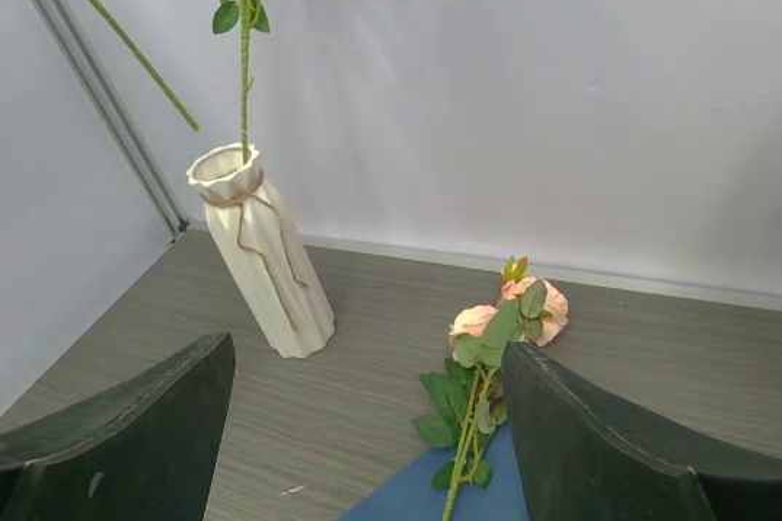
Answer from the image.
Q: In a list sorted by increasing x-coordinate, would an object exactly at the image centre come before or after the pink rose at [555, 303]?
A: Before.
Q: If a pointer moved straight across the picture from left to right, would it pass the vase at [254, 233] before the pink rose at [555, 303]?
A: Yes.
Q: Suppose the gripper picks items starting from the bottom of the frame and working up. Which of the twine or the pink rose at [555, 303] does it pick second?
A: The twine.
